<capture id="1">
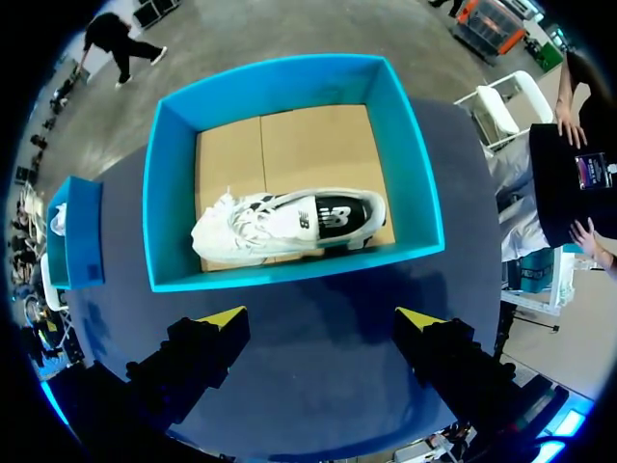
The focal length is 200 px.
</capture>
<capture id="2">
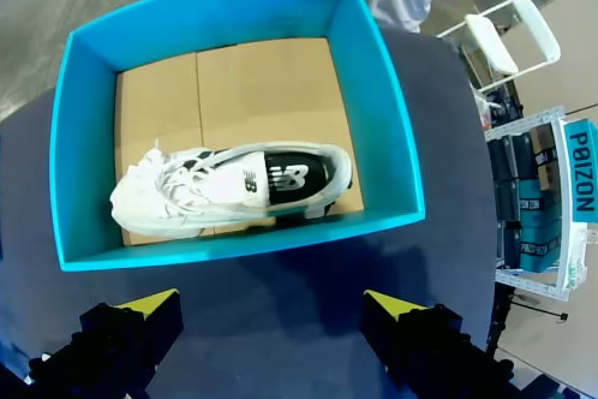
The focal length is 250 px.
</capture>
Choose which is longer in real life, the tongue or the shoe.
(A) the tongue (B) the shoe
B
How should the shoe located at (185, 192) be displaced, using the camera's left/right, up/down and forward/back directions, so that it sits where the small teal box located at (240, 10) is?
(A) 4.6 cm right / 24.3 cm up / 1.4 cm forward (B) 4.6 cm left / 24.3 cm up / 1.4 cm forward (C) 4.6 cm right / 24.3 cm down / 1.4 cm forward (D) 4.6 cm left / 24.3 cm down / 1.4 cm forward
A
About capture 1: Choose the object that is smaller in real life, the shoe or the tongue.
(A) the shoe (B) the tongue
B
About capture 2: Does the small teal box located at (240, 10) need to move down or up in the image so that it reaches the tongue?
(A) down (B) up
A
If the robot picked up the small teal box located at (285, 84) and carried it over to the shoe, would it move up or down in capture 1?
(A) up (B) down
B
